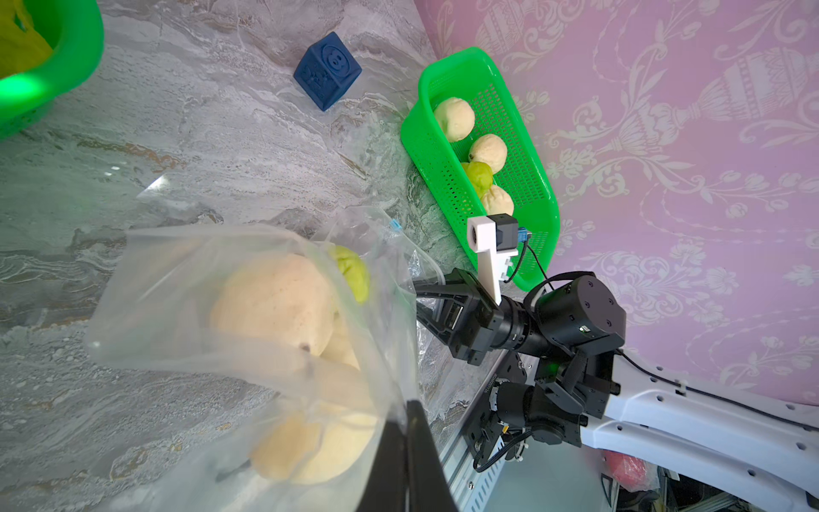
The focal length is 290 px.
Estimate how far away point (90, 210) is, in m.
0.232
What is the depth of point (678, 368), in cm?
61.1
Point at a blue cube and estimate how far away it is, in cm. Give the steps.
Position in the image: (328, 70)
Edge pixels: (304, 89), (349, 52)
Apparent size = sqrt((349 - 304)^2 + (89 - 52)^2) = 58 px
Actual size: about 7.4 cm
Depth = focal length * actual size / apparent size = 290 * 7.4 / 58 = 37.0 cm
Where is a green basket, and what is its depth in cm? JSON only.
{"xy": [448, 182], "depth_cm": 44.9}
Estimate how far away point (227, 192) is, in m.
0.300
